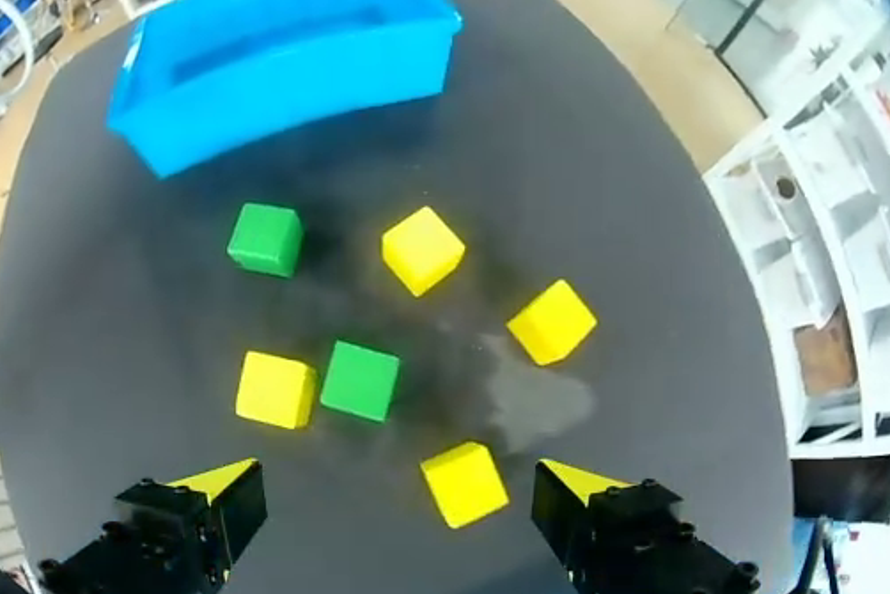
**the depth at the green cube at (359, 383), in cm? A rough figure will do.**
16cm

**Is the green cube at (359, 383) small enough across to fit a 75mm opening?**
yep

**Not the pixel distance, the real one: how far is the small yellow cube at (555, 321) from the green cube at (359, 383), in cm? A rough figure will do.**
10cm

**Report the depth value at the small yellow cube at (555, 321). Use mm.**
173mm

